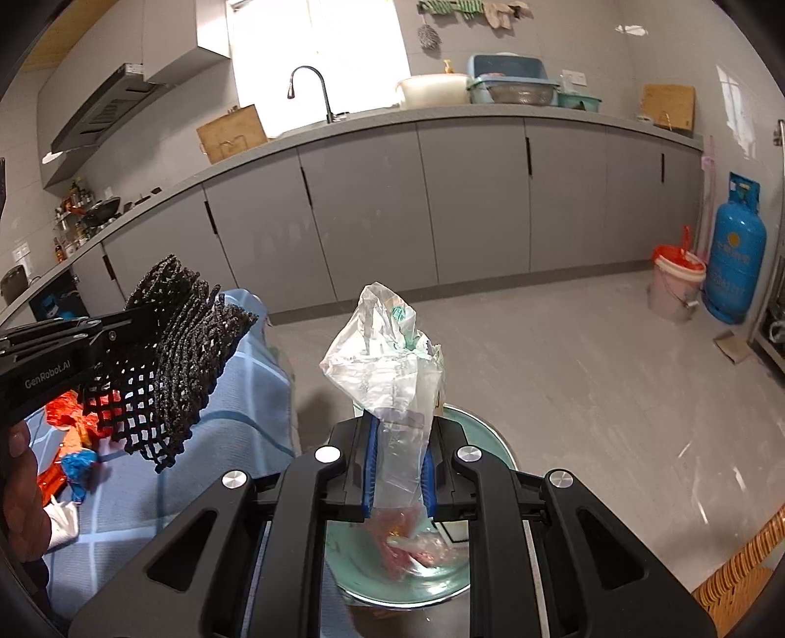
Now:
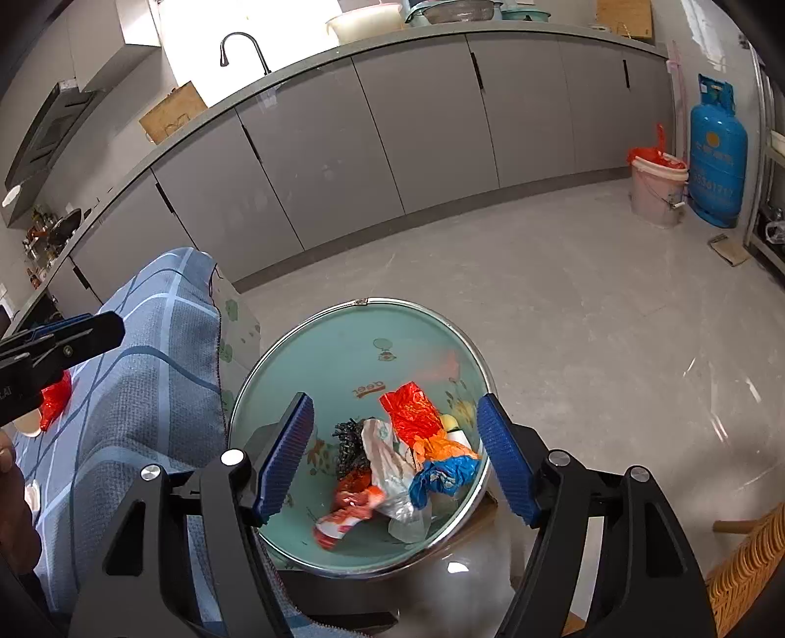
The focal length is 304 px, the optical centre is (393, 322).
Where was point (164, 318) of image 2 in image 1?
[246, 382]
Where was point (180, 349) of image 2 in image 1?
[260, 414]
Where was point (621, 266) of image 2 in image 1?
[630, 362]
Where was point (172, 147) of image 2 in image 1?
[229, 170]
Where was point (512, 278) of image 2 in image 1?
[529, 364]
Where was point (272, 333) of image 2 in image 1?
[294, 376]
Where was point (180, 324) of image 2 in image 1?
[259, 389]
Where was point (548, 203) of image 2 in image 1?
[571, 292]
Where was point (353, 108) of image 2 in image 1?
[409, 175]
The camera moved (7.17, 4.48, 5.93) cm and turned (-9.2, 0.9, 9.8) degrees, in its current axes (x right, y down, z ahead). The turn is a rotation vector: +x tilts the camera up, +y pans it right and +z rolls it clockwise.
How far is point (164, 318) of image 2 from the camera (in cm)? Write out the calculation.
In image 1: (246, 382)
Lens distortion: too large to triangulate
Estimated depth ≈ 23.0 cm
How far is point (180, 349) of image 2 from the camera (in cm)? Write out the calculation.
In image 1: (260, 414)
Lens distortion: too large to triangulate
Estimated depth ≈ 22.3 cm
